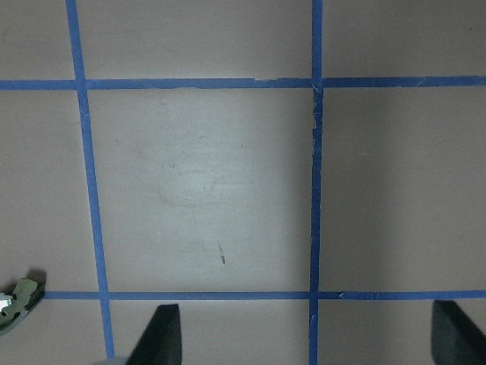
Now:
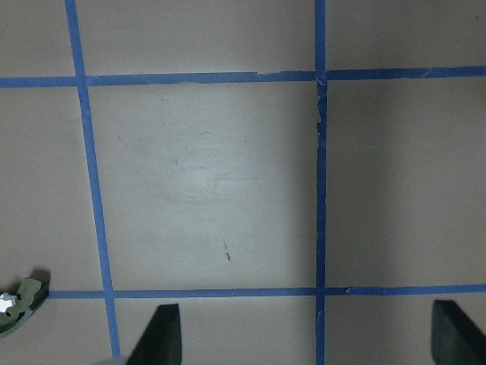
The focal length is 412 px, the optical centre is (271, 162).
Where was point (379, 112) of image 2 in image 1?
[374, 119]
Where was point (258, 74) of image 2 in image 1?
[256, 80]
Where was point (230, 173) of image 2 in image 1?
[226, 177]
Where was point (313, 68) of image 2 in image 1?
[309, 76]
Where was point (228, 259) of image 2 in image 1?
[223, 262]
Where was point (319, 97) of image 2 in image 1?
[315, 104]
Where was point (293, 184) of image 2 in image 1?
[289, 189]
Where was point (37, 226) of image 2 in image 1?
[34, 227]
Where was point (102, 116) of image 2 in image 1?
[101, 119]
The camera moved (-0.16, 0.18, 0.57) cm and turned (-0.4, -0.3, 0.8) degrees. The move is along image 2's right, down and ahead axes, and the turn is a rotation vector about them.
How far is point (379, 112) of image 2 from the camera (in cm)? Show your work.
Same point in image 1: (374, 119)
Lens distortion: small
Without the rotation = (374, 119) rotated by (0.4, 0.3, -0.8) degrees = (376, 115)
Shift in x = 376 - 379 = -3 px, too small to triangulate
Depth by eye ≈ 41.8 cm
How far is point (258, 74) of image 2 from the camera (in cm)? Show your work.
Same point in image 1: (256, 80)
Lens distortion: small
Without the rotation = (256, 80) rotated by (0.4, 0.3, -0.8) degrees = (257, 77)
Shift in y = 77 - 74 = 3 px, too small to triangulate
Depth by eye ≈ 41.0 cm
